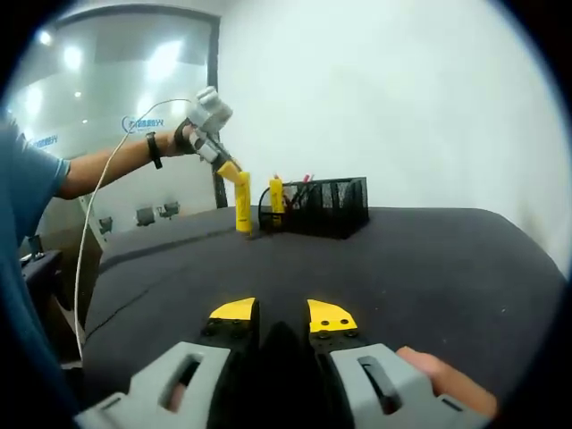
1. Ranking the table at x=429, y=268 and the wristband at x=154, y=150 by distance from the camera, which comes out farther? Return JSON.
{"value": "wristband"}
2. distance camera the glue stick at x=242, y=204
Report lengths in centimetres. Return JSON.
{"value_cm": 34}
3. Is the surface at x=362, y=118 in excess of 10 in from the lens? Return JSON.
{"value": true}
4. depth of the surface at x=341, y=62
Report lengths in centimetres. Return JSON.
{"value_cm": 48}
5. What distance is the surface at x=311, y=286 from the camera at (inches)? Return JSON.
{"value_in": 7}
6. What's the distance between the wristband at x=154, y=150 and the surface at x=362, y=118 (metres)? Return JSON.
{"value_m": 0.57}
